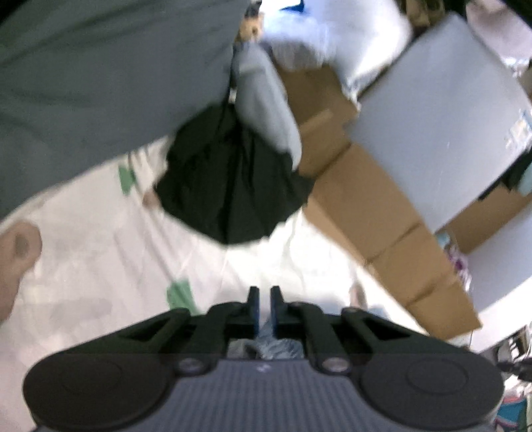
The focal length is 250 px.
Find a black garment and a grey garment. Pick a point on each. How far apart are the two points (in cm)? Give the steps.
Black garment: pixel (226, 183), depth ≈ 39.3 cm
Grey garment: pixel (261, 105), depth ≈ 41.0 cm
Gap across the image ≈ 16.0 cm
Depth gap = 41.0 − 39.3 = 1.7 cm
Total distance = √(gap across the image² + depth gap²) = √(16.0² + 1.7²) = 16.1 cm
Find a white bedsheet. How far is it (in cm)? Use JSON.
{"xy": [104, 272], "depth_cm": 24.2}
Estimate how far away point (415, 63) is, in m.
0.449
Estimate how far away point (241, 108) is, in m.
0.420
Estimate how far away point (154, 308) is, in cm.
25.8
